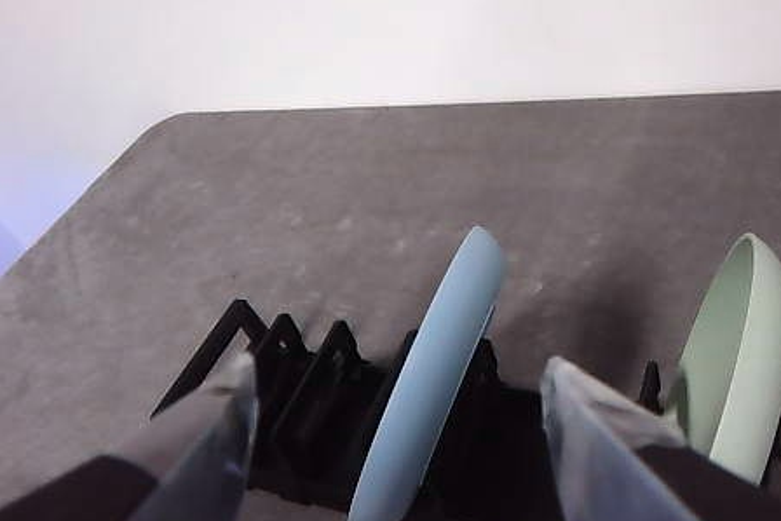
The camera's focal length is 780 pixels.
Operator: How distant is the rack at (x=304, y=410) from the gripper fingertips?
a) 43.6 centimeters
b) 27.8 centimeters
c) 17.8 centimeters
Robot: a
